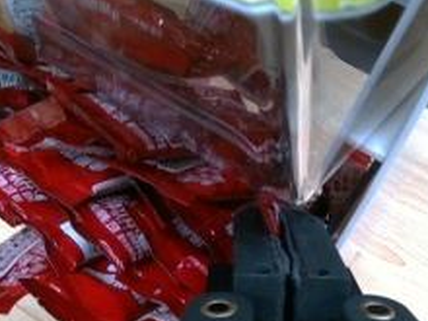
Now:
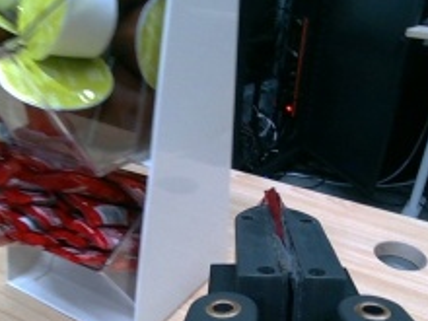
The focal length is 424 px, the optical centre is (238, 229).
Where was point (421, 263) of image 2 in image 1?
out of view
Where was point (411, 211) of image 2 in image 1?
out of view
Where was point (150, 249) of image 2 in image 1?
hidden
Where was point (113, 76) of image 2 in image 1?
out of view
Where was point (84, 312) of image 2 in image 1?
out of view
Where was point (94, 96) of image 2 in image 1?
out of view
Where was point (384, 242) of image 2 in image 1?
out of view
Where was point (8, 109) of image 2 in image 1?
out of view
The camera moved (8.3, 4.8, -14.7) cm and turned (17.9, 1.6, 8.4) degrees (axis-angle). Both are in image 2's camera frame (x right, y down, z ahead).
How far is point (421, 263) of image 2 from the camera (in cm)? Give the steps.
Same point in image 1: out of view, so can't triangulate
Depth ≈ 41.7 cm
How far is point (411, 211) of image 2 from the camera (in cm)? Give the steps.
Same point in image 1: out of view, so can't triangulate
Depth ≈ 178.3 cm
